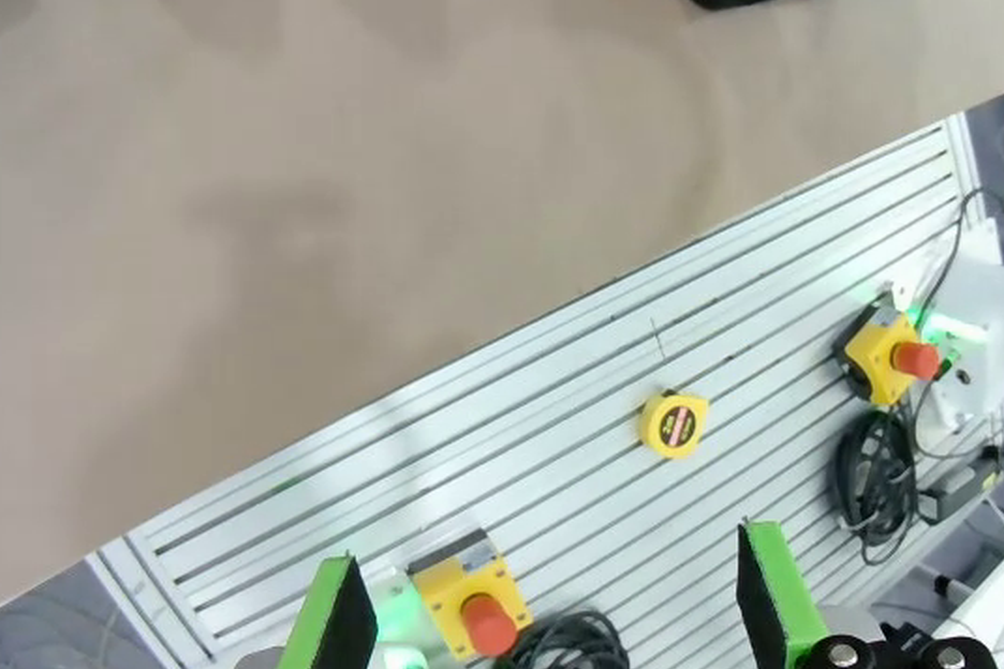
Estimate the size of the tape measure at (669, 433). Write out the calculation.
True size ≈ 5.8 cm
Opposite edges: (664, 456), (679, 394)
Size in the image = √((679 − 664)² + (456 − 394)²) = 64 px
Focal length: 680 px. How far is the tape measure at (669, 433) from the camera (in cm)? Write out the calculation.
Depth = focal length × true size / size in the image = 680 × 5.8 / 64 = 61.6 cm
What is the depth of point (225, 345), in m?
0.345
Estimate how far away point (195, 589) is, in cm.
49.5
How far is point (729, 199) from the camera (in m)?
0.446
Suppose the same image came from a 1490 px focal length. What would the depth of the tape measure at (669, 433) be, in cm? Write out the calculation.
Depth = focal length × true size / size in the image = 1490 × 5.8 / 64 = 135.0 cm
